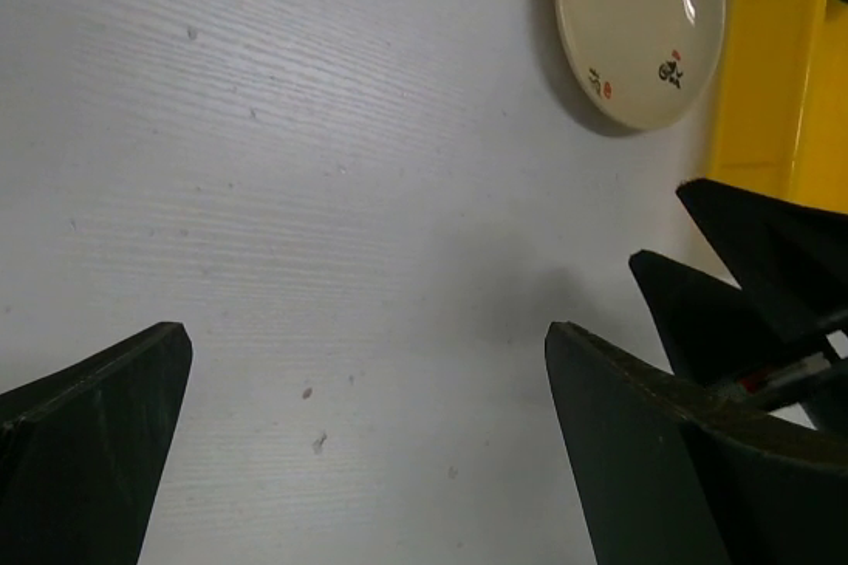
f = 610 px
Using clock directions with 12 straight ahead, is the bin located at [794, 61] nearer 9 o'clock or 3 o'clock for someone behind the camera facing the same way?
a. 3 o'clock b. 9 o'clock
a. 3 o'clock
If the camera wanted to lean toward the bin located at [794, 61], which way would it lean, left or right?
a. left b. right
b. right
